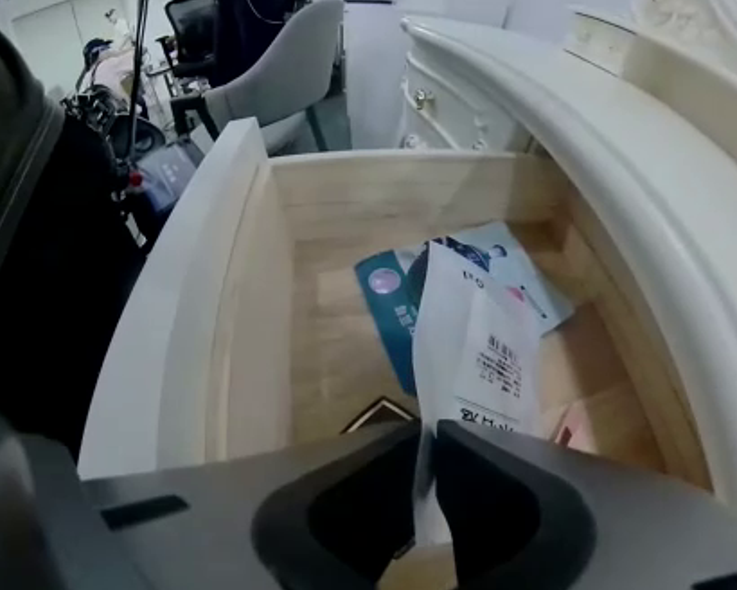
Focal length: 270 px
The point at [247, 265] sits 13.6 centimeters from the camera.
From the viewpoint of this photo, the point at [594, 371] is 15.4 centimeters away.
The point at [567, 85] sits 13.3 centimeters from the camera.
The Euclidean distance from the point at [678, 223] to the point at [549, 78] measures 16.3 centimeters.
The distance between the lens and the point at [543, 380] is 15.8 centimeters.
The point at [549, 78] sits 13.8 centimeters from the camera.
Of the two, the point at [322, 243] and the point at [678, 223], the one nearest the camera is the point at [678, 223].
